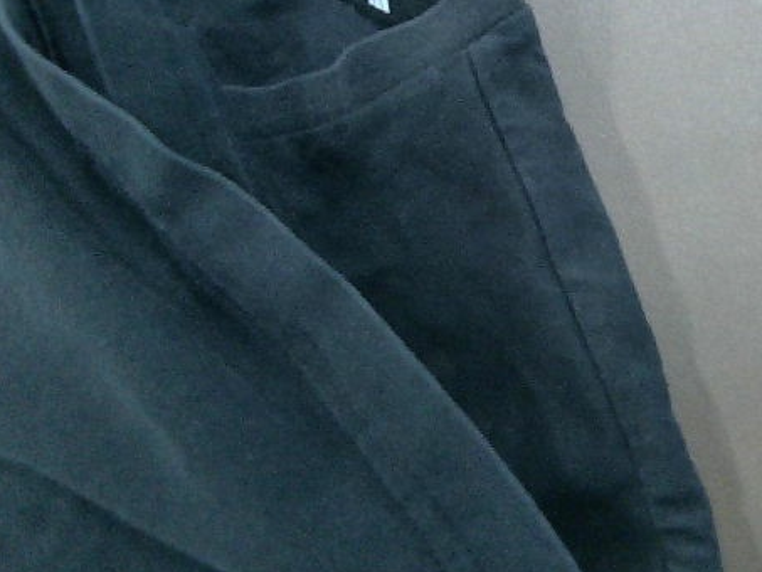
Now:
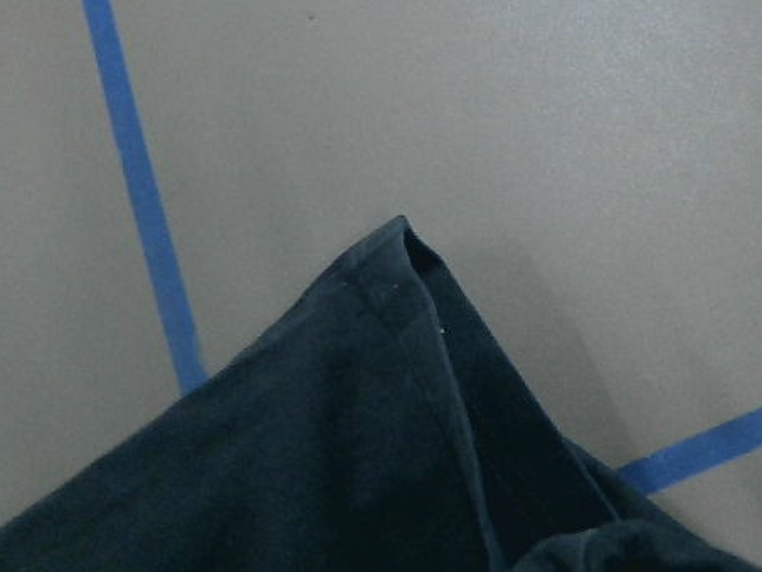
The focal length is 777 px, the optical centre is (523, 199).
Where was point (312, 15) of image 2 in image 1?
out of view
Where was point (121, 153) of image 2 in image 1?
out of view
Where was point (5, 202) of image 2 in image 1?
out of view
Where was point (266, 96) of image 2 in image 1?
out of view
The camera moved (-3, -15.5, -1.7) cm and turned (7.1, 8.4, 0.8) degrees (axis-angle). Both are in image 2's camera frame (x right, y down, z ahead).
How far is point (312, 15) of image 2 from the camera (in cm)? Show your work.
Match in image 1: out of view, so can't triangulate
Depth ≈ 28.2 cm
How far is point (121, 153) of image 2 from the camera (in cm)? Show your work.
Match in image 1: out of view, so can't triangulate
Depth ≈ 27.0 cm
